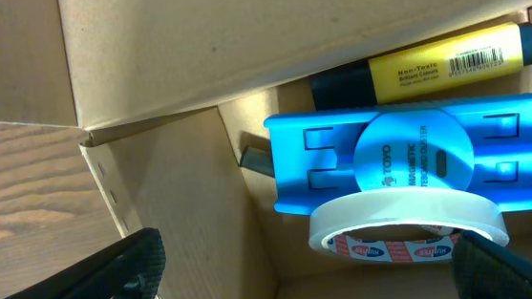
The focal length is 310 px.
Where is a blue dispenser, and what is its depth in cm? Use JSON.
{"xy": [428, 156], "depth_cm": 13.5}
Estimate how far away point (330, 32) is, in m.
0.084
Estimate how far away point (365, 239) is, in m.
0.153
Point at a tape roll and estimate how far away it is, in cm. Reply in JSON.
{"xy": [408, 218], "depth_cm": 11.4}
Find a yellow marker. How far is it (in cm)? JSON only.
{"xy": [446, 60], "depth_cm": 15.4}
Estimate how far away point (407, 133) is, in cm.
13.6
